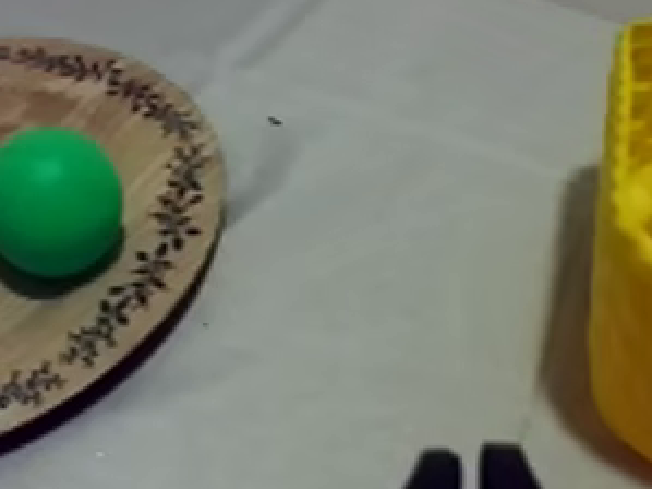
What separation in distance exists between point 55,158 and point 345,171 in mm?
158

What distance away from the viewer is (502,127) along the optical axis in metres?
0.479

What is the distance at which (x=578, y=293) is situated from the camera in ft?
1.263

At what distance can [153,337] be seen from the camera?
13.57 inches

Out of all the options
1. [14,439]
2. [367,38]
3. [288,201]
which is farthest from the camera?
[367,38]

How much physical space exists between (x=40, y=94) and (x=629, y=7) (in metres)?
0.417

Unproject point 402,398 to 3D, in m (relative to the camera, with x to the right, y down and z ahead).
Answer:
(0.030, 0.061, 0.332)

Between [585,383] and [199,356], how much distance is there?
16.2 centimetres

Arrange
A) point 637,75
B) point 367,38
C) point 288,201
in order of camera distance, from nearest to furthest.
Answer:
point 637,75 → point 288,201 → point 367,38

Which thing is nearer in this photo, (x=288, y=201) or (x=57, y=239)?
(x=57, y=239)

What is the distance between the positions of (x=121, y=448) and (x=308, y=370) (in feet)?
0.272

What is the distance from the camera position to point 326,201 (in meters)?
0.416

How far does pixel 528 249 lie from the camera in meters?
0.404

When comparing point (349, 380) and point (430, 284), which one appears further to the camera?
point (430, 284)

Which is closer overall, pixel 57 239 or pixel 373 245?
pixel 57 239

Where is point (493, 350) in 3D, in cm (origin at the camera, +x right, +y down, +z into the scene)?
(7.1, 4.5, 35.5)

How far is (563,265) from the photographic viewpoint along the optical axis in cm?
39.7

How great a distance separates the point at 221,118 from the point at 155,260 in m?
0.123

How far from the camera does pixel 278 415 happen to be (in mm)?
322

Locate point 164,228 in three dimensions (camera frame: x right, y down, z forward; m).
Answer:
(-0.073, -0.008, 0.380)

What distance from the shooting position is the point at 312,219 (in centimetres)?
40.6

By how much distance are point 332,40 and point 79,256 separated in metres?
0.257

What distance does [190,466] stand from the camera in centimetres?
30.2
